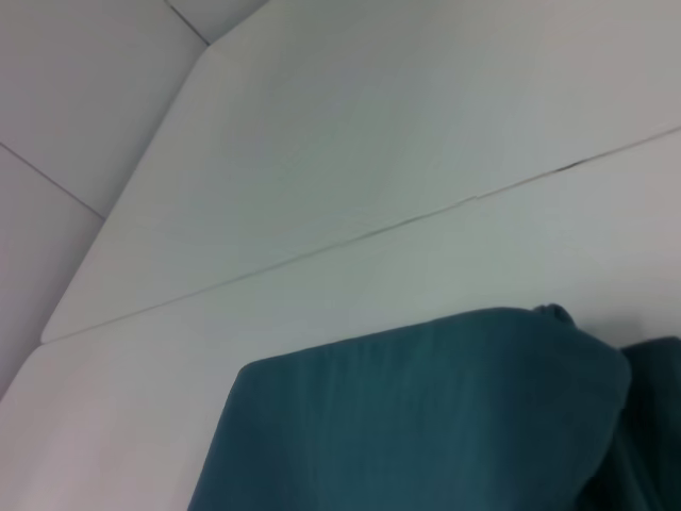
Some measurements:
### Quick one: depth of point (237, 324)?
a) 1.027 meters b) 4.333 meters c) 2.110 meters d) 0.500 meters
d

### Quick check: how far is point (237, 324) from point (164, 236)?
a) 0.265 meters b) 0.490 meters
a

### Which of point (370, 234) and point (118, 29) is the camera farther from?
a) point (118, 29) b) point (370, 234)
a

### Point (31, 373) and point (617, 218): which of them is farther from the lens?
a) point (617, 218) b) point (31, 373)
b

